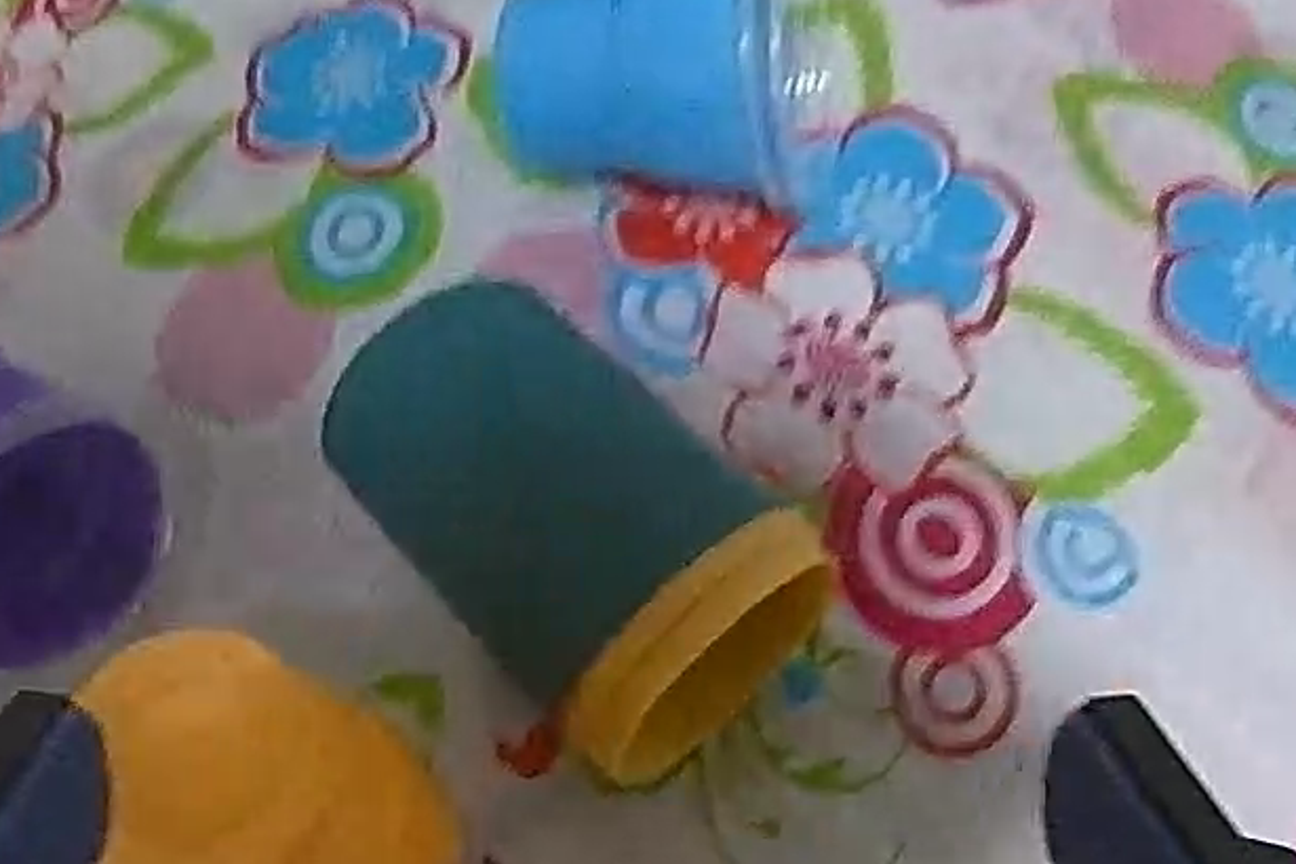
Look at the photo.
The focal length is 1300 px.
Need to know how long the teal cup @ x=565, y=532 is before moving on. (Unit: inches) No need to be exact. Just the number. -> 5
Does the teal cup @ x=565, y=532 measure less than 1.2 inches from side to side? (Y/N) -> N.
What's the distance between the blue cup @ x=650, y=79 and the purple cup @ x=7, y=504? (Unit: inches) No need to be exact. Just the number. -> 7
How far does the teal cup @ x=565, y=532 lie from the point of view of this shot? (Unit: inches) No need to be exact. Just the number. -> 10
